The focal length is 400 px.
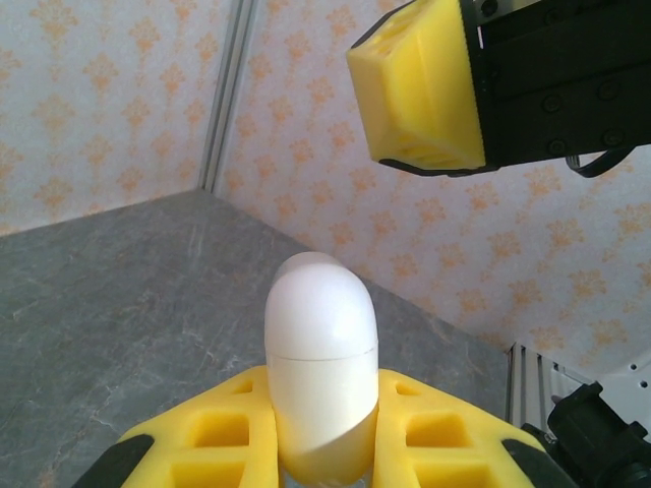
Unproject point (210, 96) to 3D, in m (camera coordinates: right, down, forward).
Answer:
(-0.228, -0.307, 0.821)

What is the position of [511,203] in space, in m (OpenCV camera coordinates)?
(0.322, -0.069, 0.673)

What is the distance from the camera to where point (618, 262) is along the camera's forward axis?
2.061 feet

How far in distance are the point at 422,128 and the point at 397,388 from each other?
0.065m

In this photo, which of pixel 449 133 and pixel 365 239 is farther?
pixel 365 239

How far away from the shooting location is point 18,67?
50.2 centimetres

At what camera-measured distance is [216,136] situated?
86.4 centimetres

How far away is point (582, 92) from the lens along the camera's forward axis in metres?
0.129

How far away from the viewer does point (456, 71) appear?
12.0 centimetres

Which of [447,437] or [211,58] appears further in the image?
[211,58]

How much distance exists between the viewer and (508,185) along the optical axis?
66.7cm

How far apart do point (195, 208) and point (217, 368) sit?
16.32 inches

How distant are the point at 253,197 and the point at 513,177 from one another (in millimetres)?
527

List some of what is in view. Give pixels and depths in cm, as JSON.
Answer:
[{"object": "seamed charging case", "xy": [320, 336], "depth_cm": 6.8}, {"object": "wall", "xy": [102, 102], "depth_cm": 62.1}, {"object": "white charging case", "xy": [320, 356], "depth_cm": 6.7}]

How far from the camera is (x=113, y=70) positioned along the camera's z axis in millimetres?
613

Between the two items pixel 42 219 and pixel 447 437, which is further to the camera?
pixel 42 219

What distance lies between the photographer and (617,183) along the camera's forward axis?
1.975 ft

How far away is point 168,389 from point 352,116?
0.557 metres
